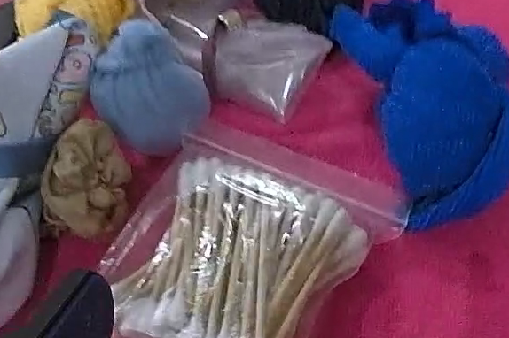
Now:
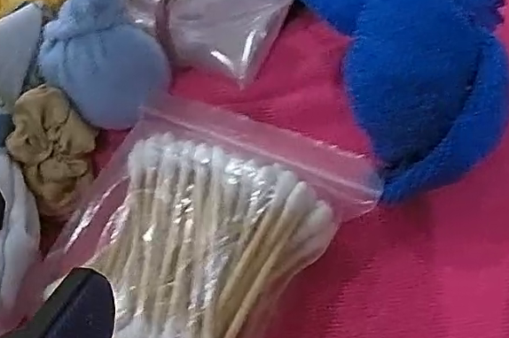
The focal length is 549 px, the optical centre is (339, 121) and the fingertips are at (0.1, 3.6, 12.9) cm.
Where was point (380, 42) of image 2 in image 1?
[415, 93]
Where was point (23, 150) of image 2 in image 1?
[77, 178]
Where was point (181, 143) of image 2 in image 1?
[229, 168]
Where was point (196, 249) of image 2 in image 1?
[248, 263]
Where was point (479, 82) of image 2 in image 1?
[499, 132]
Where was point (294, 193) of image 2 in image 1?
[335, 218]
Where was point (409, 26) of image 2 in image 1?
[440, 80]
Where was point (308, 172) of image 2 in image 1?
[343, 201]
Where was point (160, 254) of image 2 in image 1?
[216, 266]
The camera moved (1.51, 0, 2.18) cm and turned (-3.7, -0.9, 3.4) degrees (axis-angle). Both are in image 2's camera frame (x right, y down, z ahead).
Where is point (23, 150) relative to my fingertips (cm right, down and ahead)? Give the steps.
In image 1: (77, 178)
Lens distortion: too large to triangulate
Depth ≈ 16.1 cm
Right of the camera ≈ -10.5 cm
Down from the camera ≈ 1.0 cm
Offset = (right, down, depth) − fingertips = (-10.5, 1.0, 16.1) − (0.1, 3.6, 12.9) = (-10.6, -2.6, 3.2) cm
Would the fingertips close on that exact spot? no
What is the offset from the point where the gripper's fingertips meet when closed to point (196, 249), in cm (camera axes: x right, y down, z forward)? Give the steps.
In image 1: (248, 263)
Lens distortion: small
With the camera's turn undone = (248, 263) rotated by (3.7, 0.9, -3.4) degrees = (265, 230)
Disparity in x = 265 − 196 = 69 px
Pixels from centre = 265 − 339 = -74 px
Depth = (focal length × move right − pixels from centre × move ahead) ÷ disparity = (549 × 1.51 − (-74) × 2.18) ÷ 69 = (828.99 − (-161.32)) ÷ 69 = 990.31 ÷ 69 = 14.4 cm
Right of the camera ≈ -3.9 cm
Down from the camera ≈ 3.5 cm
Offset = (right, down, depth) − fingertips = (-3.9, 3.5, 14.4) − (0.1, 3.6, 12.9) = (-4.0, -0.1, 1.5) cm
Would the fingertips close on that exact spot? maybe
